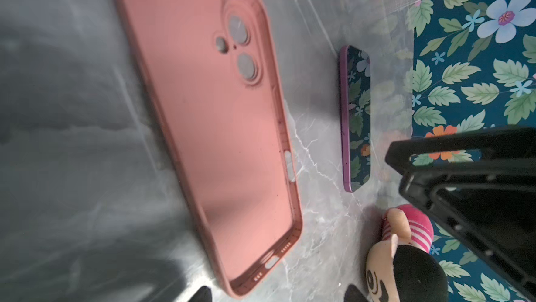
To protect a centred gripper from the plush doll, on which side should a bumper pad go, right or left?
right
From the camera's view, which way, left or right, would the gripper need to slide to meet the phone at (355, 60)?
right
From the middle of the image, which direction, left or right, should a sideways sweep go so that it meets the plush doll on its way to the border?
right
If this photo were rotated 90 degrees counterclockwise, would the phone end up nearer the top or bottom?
top
